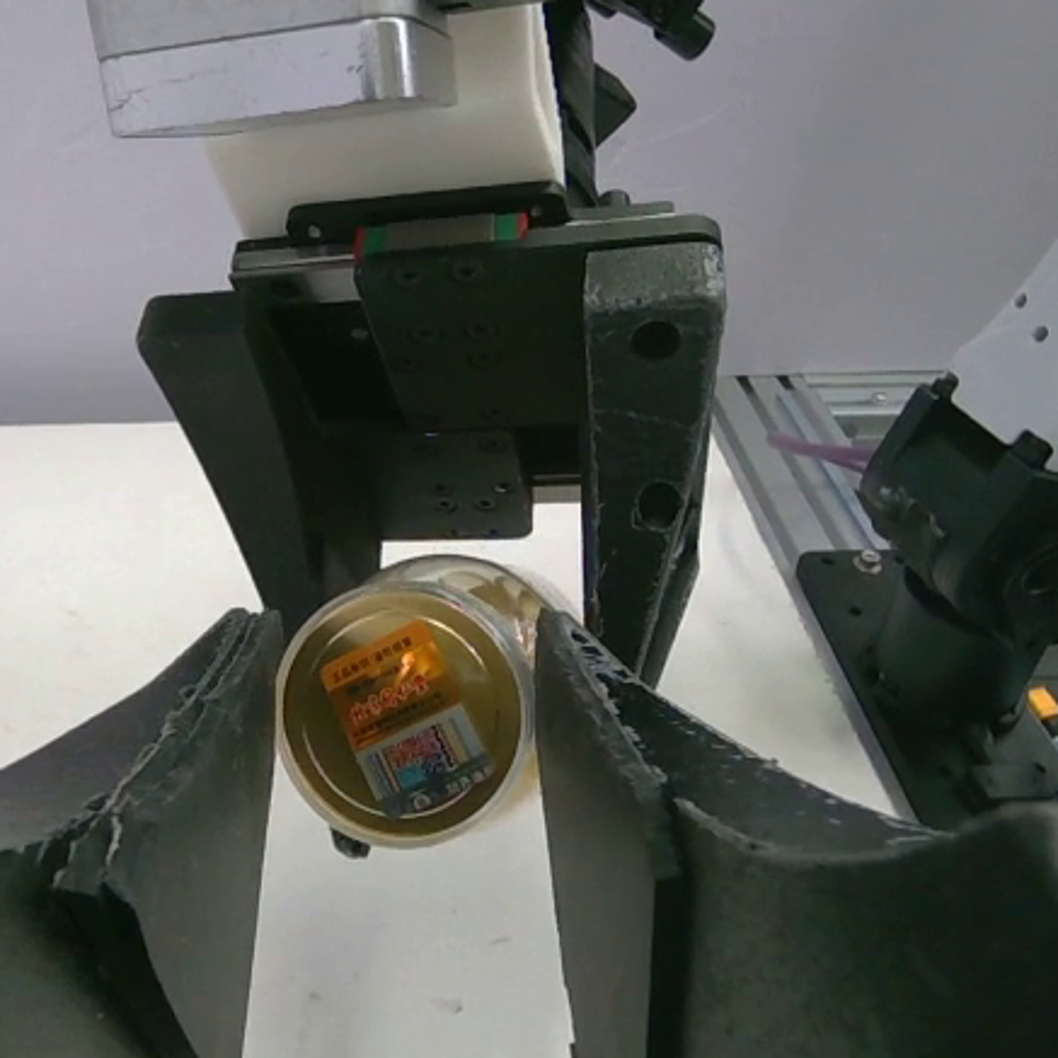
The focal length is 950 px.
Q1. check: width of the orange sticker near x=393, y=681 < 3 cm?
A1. Yes

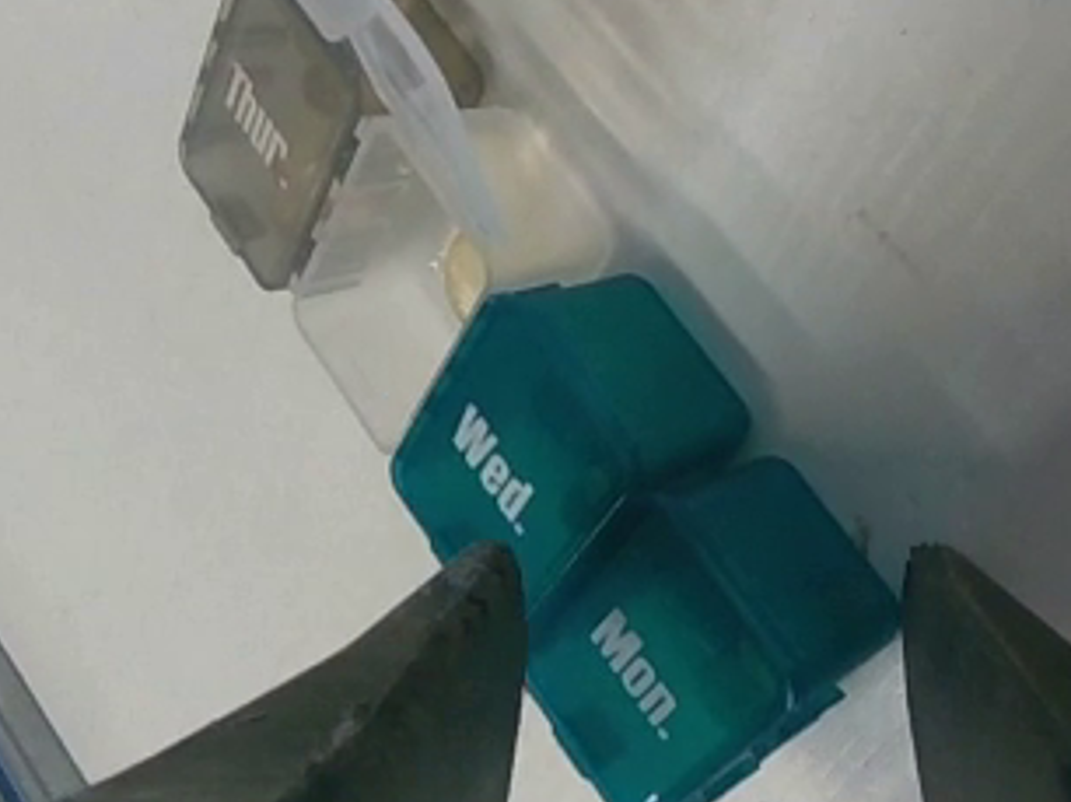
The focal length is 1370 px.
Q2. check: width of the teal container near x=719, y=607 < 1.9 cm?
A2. No

